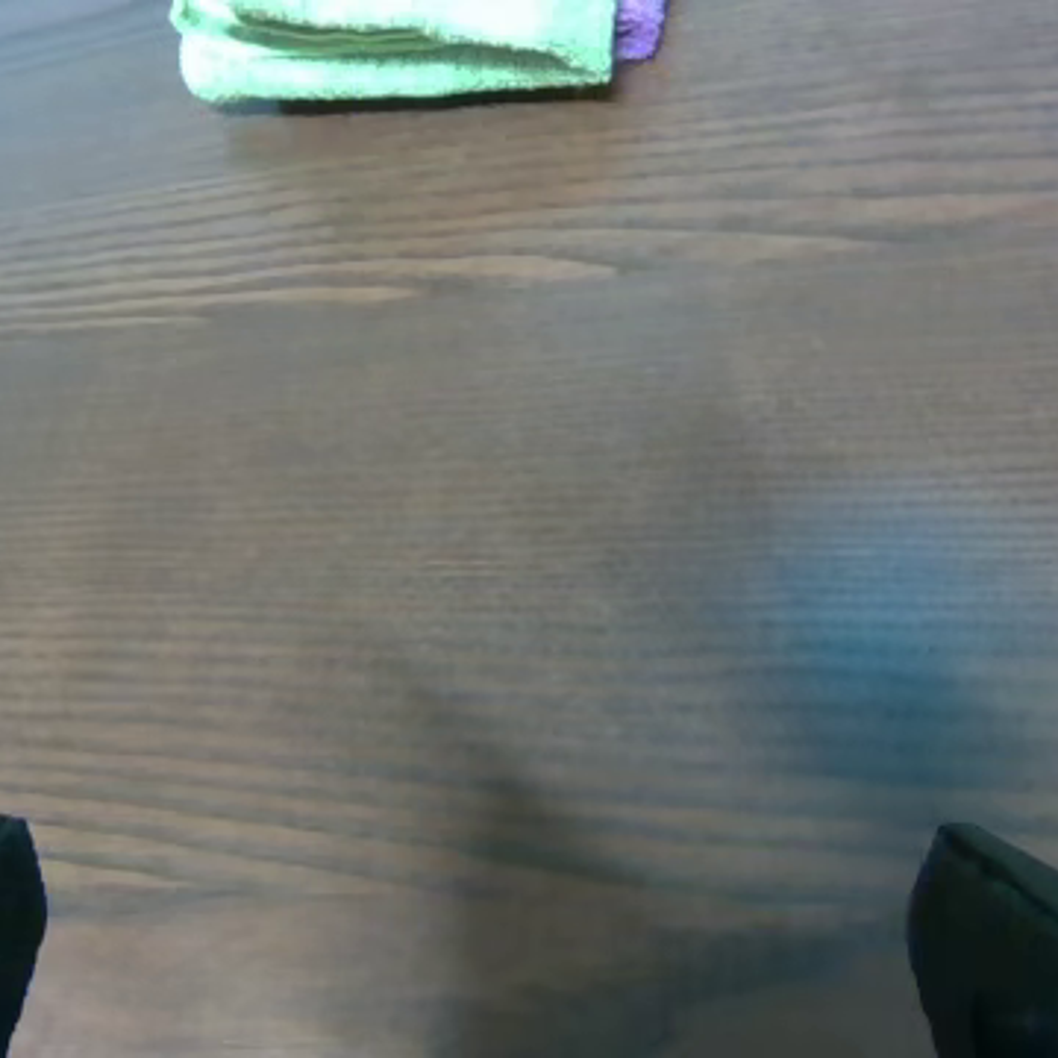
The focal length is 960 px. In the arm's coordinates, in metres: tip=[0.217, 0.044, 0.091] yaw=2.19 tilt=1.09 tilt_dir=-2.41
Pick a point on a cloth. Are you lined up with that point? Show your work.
Cloth: pixel (271, 48)
Spot straight below the gripper: (575, 1022)
Error right in the image: about -0.088 m
Error up in the image: about 0.317 m
Image right, in the arm's axes = (cos(yaw), sin(yaw)) = (cos(2.19), sin(2.19)) = (-0.580, 0.814)
Image up, in the arm's axes = (-sin(yaw), cos(yaw)) = (-0.814, -0.580)
Move = error right * image right + error up * image up = -0.088 * (-0.580, 0.814) + 0.317 * (-0.814, -0.580) = (-0.207, -0.255) m
Target = tip + move = (0.217, 0.044) + (-0.207, -0.255) = (0.010, -0.211) m
Distance to move = sqrt((-0.207)^2 + (-0.255)^2) = 0.328 m
Lined up (within 0.02 m)? 0.328 >= 0.02, so no
